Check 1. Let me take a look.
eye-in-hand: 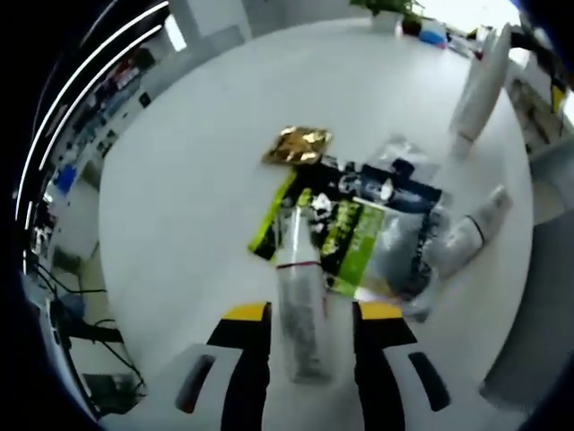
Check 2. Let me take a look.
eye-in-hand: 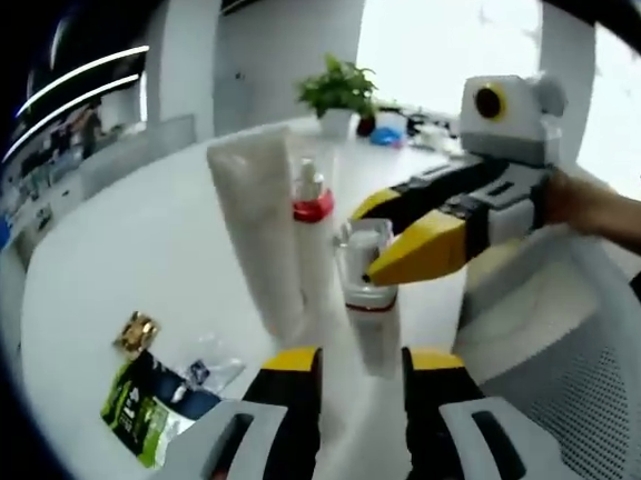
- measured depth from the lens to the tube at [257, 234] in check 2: 12.7 centimeters
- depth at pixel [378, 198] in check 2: 13.7 centimeters
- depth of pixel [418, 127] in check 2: 97.0 centimeters
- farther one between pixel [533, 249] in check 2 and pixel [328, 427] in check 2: Pixel [533, 249] in check 2
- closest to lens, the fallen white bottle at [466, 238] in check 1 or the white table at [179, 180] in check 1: The fallen white bottle
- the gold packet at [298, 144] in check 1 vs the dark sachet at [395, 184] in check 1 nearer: The dark sachet
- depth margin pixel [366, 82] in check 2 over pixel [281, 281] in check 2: 66.3 centimeters
